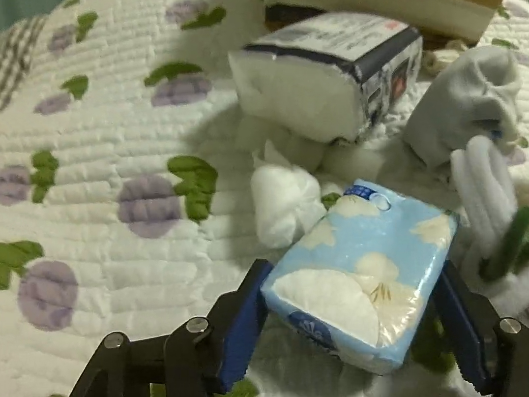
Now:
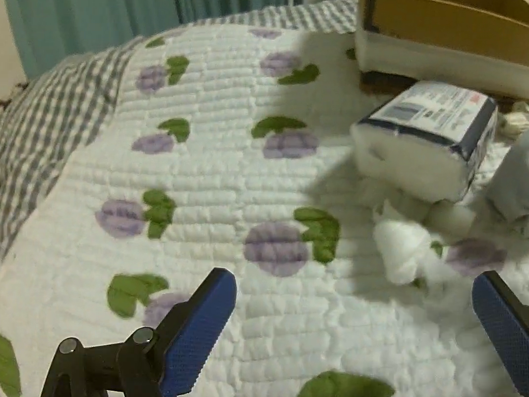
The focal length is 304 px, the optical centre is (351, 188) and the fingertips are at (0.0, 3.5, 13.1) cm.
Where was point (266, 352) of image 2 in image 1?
[127, 329]
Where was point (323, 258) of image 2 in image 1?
[196, 215]
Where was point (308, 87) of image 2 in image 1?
[210, 30]
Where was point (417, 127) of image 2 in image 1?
[301, 47]
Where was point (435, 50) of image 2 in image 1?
out of view
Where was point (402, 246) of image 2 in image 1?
[277, 198]
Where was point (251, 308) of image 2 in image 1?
[118, 277]
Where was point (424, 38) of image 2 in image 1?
out of view
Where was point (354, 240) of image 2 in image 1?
[232, 193]
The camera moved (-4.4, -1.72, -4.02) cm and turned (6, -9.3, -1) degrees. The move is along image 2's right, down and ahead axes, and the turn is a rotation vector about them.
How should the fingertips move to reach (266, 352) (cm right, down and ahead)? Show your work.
Match in image 1: (127, 329)
Lens distortion: too large to triangulate
Depth by eye ≈ 15.6 cm
Right of the camera ≈ -5.0 cm
Down from the camera ≈ 9.7 cm
From the fingertips = (right, down, depth) - fingertips = (-5.0, 9.7, 15.6) - (0.0, 3.5, 13.1) = (-5.0, 6.2, 2.5) cm
Between the fingers? no
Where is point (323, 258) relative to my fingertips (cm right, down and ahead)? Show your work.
Match in image 1: (196, 215)
Lens distortion: too large to triangulate
Depth by eye ≈ 20.7 cm
Right of the camera = (x - centre x) * depth / focal length = (323 - 351) * 20.7 / 304 = -1.9 cm
Down from the camera = (y - centre y) * depth / focal length = (258 - 188) * 20.7 / 304 = 4.8 cm
From the fingertips = (right, down, depth) - fingertips = (-1.9, 4.8, 20.7) - (0.0, 3.5, 13.1) = (-1.9, 1.3, 7.6) cm
Between the fingers? no
